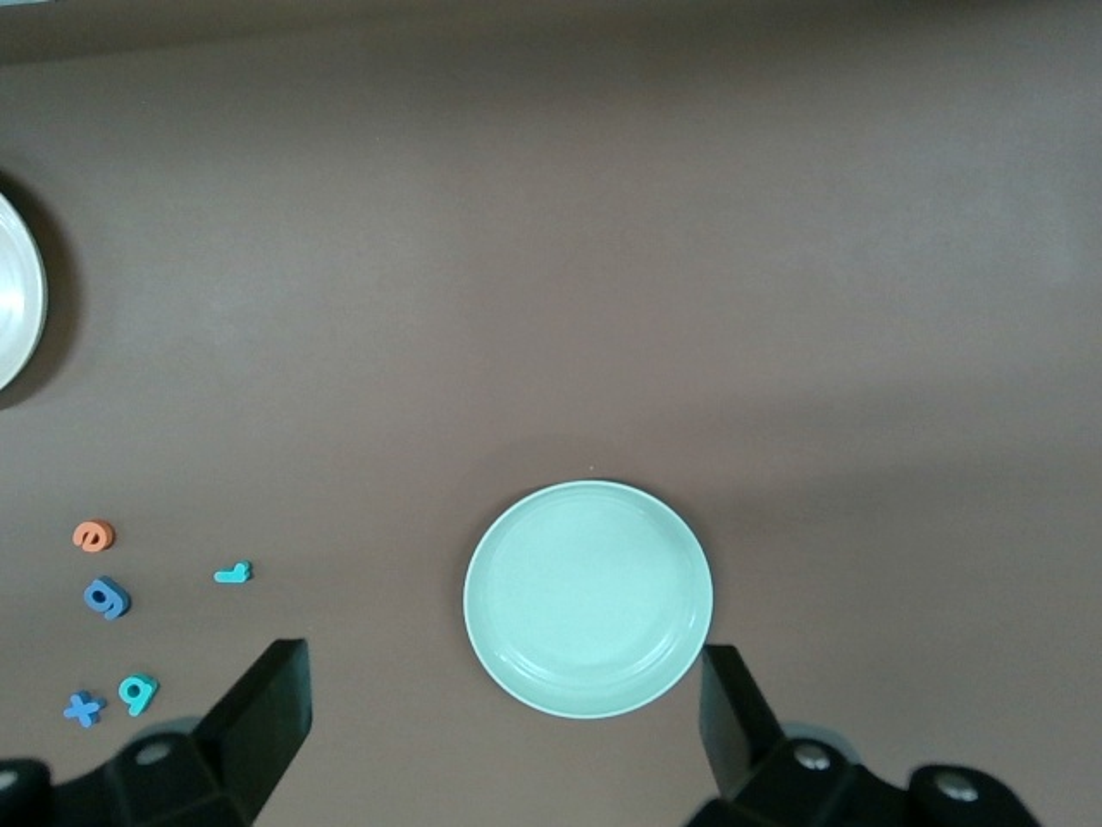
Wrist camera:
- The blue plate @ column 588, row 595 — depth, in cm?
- 54.9 cm, roughly.
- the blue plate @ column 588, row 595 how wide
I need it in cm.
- roughly 19.6 cm
